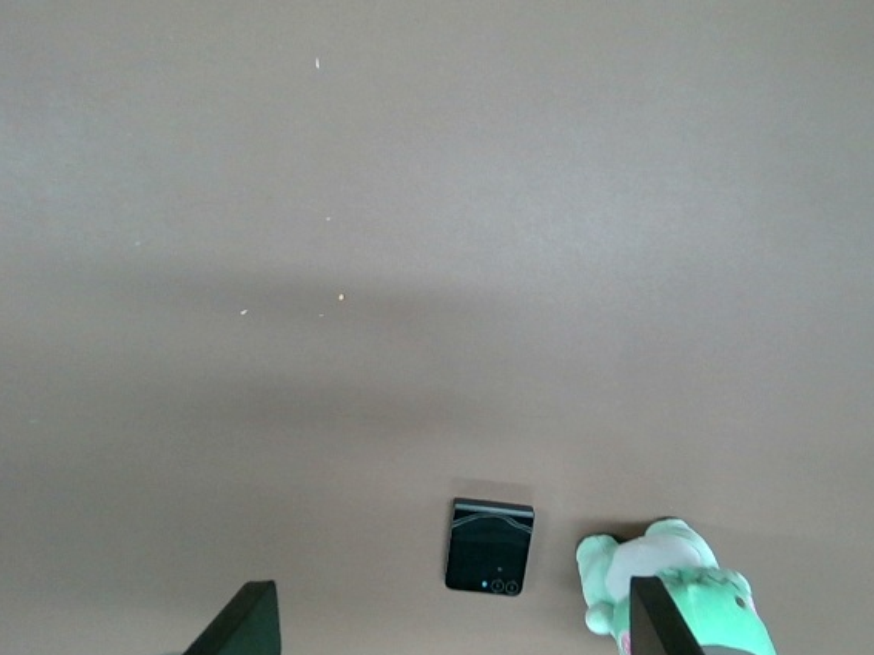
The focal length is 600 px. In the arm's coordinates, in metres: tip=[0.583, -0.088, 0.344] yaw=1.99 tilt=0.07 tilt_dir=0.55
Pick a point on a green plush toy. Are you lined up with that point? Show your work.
Green plush toy: at (714, 601)
Going straight down, the gripper lands at: (473, 369)
Gap right in the picture ≈ 0.154 m
Gap up in the picture ≈ -0.124 m
Picture right, in the arm's axes = (cos(yaw), sin(yaw)) = (cos(1.99), sin(1.99)) = (-0.407, 0.913)
Picture up, in the arm's axes = (-sin(yaw), cos(yaw)) = (-0.913, -0.407)
Move = gap right · picture right + gap up · picture up = 0.154 · (-0.407, 0.913) + (-0.124) · (-0.913, -0.407) = (0.051, 0.191) m
Target = tip + move = (0.583, -0.088) + (0.051, 0.191) = (0.634, 0.103) m
Distance to move = √(0.051² + 0.191²) = 0.198 m
Lined up (within 0.02 m)? 0.198 ≥ 0.02, so no
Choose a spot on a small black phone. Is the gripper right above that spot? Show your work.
Small black phone: at (487, 530)
Going straight down, the gripper lands at: (473, 369)
Gap right in the picture ≈ 0.011 m
Gap up in the picture ≈ -0.142 m
Picture right, in the arm's axes = (cos(yaw), sin(yaw)) = (cos(1.99), sin(1.99)) = (-0.407, 0.913)
Picture up, in the arm's axes = (-sin(yaw), cos(yaw)) = (-0.913, -0.407)
Move = gap right · picture right + gap up · picture up = 0.011 · (-0.407, 0.913) + (-0.142) · (-0.913, -0.407) = (0.125, 0.068) m
Target = tip + move = (0.583, -0.088) + (0.125, 0.068) = (0.708, -0.020) m
Distance to move = √(0.125² + 0.068²) = 0.142 m
Lined up (within 0.02 m)? 0.142 ≥ 0.02, so no
